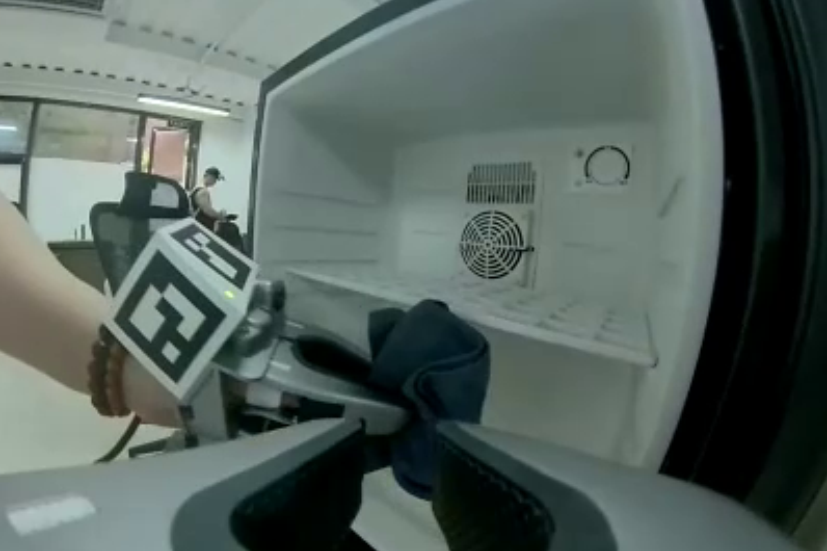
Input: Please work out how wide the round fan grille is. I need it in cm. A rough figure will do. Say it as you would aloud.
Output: eight centimetres
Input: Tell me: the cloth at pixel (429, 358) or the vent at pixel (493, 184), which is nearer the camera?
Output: the cloth
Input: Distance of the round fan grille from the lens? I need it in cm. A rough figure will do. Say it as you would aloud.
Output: thirty-five centimetres
